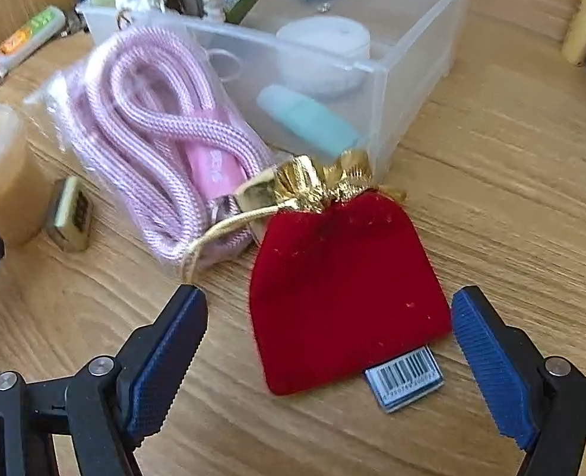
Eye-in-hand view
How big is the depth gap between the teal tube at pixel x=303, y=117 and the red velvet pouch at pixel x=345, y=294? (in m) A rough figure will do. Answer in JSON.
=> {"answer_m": 0.03}
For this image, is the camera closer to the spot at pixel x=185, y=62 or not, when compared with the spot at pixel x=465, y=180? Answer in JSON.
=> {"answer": true}
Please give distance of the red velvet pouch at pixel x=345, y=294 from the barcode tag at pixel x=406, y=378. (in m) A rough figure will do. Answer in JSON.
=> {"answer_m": 0.04}
